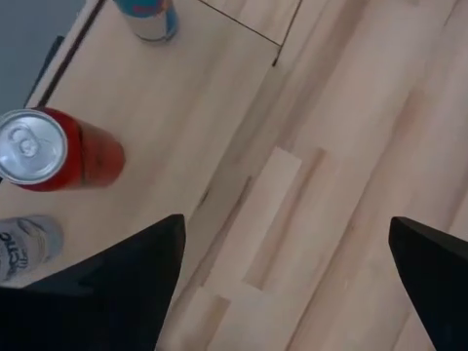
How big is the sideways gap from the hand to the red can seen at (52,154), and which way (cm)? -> 16.6 centimeters to the left
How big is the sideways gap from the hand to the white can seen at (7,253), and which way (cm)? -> 22.1 centimeters to the left
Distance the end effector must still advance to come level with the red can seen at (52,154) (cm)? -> approximately 12.2 centimeters
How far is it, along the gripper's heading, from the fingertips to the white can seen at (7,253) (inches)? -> approximately 4.7 inches
